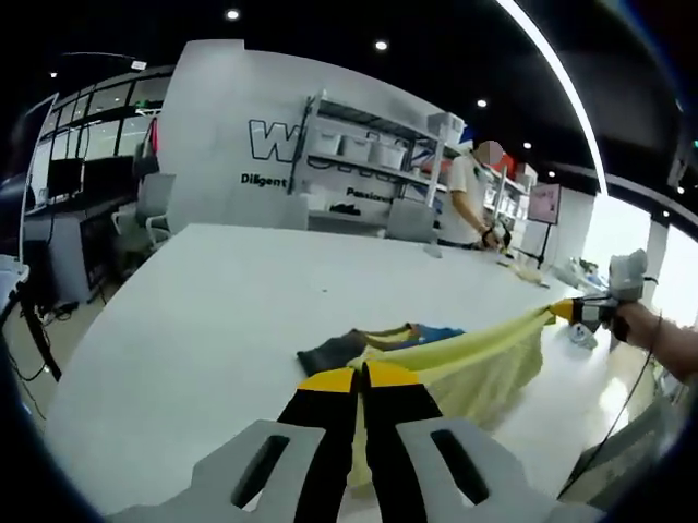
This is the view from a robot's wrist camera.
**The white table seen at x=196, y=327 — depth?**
Maybe 29.7cm.

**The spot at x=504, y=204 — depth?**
Maybe 331.5cm.

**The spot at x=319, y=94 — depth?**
Maybe 173.2cm.

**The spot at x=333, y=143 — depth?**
Maybe 200.0cm.

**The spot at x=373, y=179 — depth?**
Maybe 289.7cm.

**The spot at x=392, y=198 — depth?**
Maybe 310.9cm.

